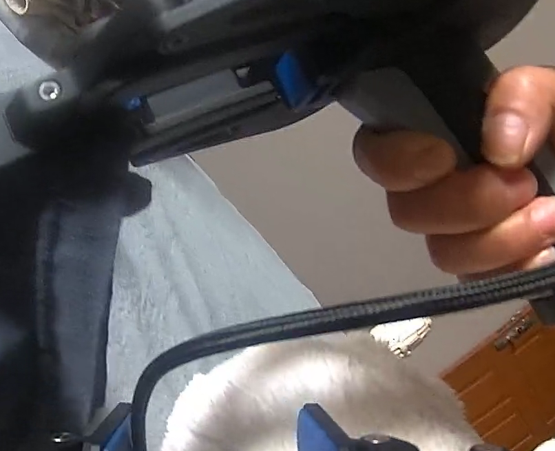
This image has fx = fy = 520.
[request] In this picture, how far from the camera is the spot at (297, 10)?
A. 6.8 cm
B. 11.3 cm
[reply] B
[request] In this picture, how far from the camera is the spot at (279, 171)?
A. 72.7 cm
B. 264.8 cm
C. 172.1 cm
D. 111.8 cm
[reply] C
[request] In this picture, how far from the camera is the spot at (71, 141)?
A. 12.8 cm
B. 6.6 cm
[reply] A
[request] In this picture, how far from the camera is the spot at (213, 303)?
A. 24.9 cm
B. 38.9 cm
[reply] B
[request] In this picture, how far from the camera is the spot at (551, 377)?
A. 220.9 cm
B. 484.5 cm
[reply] A
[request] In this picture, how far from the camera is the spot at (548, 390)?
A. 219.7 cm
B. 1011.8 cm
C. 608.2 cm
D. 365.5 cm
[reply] A
